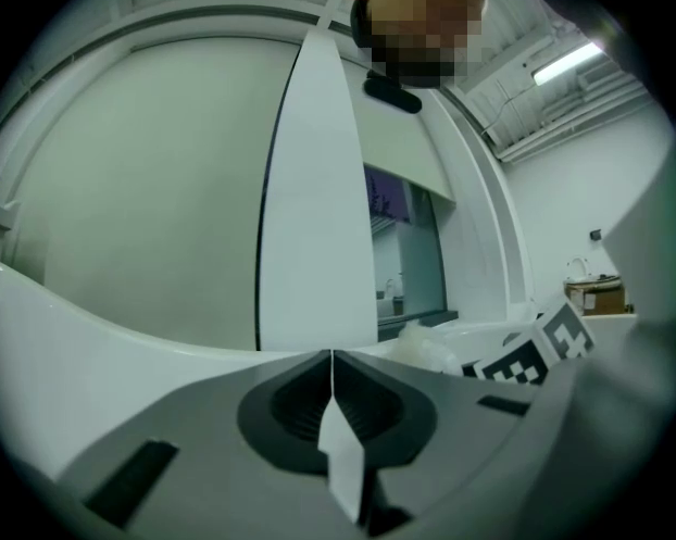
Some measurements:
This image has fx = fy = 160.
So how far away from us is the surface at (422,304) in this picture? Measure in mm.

976 mm

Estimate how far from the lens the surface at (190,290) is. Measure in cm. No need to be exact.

30 cm

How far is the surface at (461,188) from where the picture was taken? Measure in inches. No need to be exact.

32 in

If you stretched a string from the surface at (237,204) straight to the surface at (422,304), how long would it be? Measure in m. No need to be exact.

1.08 m

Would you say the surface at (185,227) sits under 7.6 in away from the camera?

No

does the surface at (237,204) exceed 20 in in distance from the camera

No

